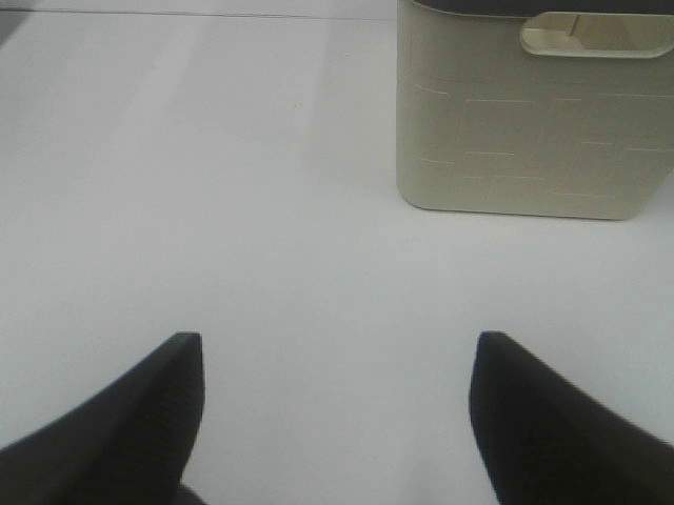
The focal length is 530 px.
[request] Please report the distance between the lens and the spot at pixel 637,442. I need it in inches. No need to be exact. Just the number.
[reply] 3
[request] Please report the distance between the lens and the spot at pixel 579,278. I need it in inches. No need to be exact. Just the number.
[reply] 17
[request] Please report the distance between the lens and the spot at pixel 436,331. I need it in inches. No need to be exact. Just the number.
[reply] 16
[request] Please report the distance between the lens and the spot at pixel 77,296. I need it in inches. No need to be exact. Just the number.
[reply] 16
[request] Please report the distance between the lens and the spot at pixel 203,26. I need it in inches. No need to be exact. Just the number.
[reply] 26
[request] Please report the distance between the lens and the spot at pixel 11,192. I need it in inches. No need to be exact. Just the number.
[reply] 19
